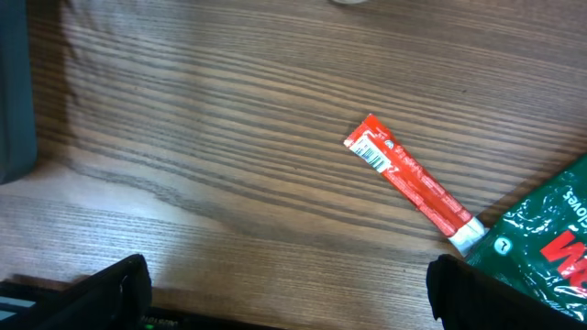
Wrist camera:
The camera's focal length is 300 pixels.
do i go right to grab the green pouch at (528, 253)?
yes
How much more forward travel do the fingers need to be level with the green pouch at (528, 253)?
12.0 cm
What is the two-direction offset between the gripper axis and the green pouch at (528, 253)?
right 19.8 cm / down 10.4 cm
